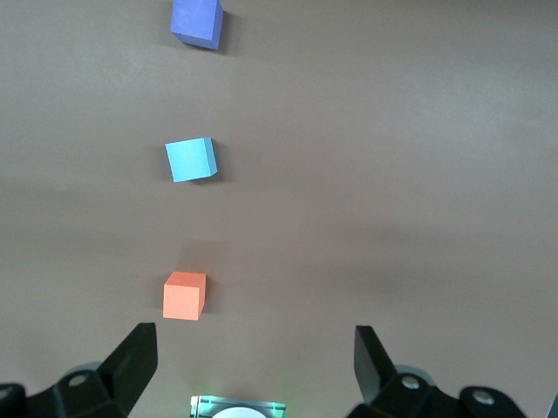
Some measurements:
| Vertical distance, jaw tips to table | 44.2 centimeters. |
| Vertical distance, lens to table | 58.8 centimeters. |
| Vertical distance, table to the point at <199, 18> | 5.7 centimeters. |
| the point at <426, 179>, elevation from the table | 0.0 centimeters. |
